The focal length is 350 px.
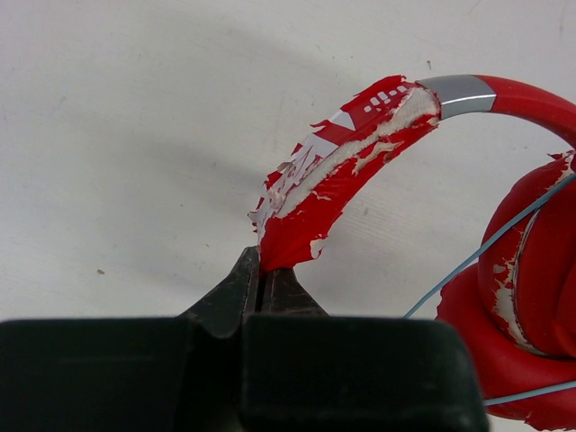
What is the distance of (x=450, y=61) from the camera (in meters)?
0.392

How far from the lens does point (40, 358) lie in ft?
0.106

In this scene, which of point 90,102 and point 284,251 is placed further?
point 90,102

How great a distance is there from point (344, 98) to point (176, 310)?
0.282m

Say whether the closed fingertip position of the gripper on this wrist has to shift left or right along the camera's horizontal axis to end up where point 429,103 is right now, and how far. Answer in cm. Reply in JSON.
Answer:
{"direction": "right", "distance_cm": 4.5}

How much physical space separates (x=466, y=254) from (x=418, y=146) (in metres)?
0.136

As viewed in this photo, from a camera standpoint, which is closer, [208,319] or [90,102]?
[208,319]

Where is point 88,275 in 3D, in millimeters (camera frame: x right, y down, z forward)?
(-189, 55, 344)

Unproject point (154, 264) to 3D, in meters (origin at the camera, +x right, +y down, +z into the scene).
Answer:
(-0.127, 0.045, 0.353)

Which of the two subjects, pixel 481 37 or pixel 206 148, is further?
pixel 481 37

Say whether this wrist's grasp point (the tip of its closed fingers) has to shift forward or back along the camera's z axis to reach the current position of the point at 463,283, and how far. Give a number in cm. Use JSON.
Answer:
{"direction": "forward", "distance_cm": 2.2}

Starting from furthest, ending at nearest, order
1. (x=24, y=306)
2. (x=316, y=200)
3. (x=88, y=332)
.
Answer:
(x=24, y=306), (x=316, y=200), (x=88, y=332)

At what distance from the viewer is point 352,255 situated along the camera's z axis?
382mm

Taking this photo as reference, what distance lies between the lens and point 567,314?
0.139m

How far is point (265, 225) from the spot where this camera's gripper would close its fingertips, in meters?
0.038

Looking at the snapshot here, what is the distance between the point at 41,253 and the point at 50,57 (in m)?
0.188

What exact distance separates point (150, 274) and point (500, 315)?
0.990 feet

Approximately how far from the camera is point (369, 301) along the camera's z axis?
15.21 inches

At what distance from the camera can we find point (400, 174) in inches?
15.25

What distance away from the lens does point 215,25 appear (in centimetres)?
35.4

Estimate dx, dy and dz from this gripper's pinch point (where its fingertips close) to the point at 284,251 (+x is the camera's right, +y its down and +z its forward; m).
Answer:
(0.006, -0.006, -0.035)

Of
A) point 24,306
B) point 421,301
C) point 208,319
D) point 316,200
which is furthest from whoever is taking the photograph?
point 421,301

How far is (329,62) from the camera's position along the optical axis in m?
0.372

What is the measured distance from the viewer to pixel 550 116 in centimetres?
11.3

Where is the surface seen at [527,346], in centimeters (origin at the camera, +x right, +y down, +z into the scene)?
(10.8, 5.5, 15.3)

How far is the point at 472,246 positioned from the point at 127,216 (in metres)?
0.377

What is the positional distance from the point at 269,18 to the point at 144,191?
0.716ft
